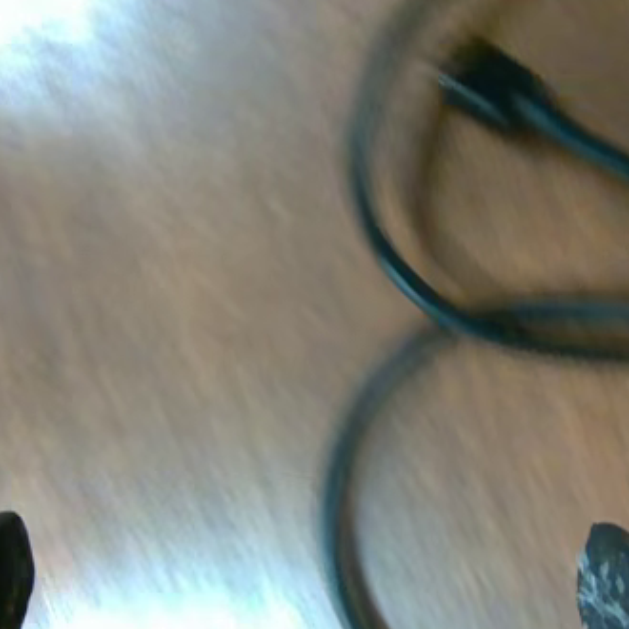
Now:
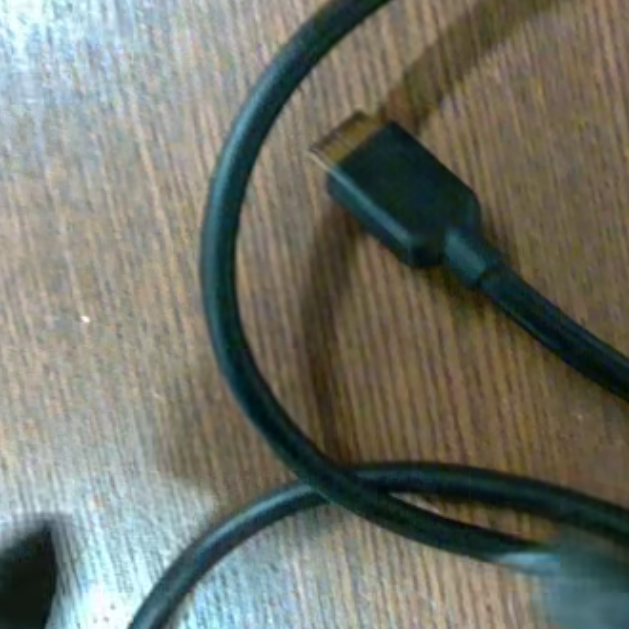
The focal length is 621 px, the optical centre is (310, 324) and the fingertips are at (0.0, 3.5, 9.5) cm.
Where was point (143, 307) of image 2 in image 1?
[314, 193]
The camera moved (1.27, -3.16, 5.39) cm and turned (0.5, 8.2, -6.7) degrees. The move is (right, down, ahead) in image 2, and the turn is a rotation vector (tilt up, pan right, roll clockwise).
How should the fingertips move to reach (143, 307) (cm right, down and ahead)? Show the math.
Match in image 1: (314, 193)
Lens distortion: small
Corrected for the turn = (314, 193) rotated by (-0.5, -8.2, 6.7) degrees = (240, 194)
Parallax in y = 194 - 307 = -113 px
Pixels from centre = 194 - 324 = -130 px
Depth = (focal length · move down - pixels from centre · move ahead) / parallax = (621 · (-3.16) - (-130) · 5.39) / (-113) = (-1962.36 - (-700.7)) / (-113) = -1261.66 / (-113) = 11.2 cm
Right of the camera = (x - centre x) · depth / focal length = (143 - 310) · 11.2 / 621 = -3.0 cm
Down from the camera = (y - centre y) · depth / focal length = (307 - 324) · 11.2 / 621 = -0.3 cm
Offset = (right, down, depth) - fingertips = (-3.0, -0.3, 11.2) - (0.0, 3.5, 9.5) = (-3.0, -3.8, 1.7) cm
Would the fingertips close on that exact spot? no
